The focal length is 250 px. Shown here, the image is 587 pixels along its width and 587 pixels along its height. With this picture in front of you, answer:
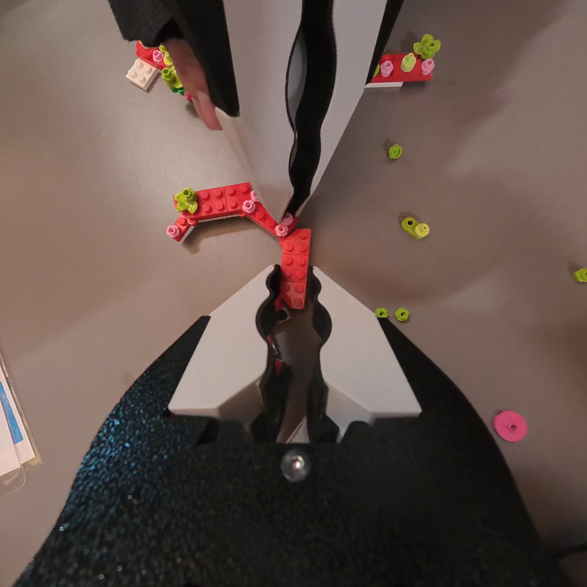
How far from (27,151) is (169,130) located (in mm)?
108

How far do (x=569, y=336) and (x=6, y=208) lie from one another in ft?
1.229

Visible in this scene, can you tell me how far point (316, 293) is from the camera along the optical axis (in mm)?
119

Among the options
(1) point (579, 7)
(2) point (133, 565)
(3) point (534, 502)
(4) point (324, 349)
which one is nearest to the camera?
(2) point (133, 565)

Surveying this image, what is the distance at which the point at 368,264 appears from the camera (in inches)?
6.04

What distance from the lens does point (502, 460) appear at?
0.054 m

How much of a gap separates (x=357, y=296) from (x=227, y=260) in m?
0.086

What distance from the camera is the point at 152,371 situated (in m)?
0.073

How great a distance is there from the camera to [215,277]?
0.161m

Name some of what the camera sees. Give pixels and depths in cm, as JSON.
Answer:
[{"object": "straight red plate strip", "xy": [297, 254], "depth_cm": 14.7}, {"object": "pink disc", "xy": [510, 425], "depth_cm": 13.7}, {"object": "white plate", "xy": [142, 73], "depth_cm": 17.3}, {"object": "curved red assembly", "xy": [222, 204], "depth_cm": 14.9}]

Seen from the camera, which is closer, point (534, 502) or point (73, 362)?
point (534, 502)

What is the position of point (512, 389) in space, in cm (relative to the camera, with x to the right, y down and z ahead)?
(12.5, 5.5, 14.0)

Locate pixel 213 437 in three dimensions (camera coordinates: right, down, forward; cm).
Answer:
(-2.0, 3.7, 6.2)

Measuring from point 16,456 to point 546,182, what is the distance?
1.229ft

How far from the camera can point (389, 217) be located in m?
0.155

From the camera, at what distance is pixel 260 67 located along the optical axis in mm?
74

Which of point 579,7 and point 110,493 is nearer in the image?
point 110,493

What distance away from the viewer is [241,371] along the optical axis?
0.073 meters
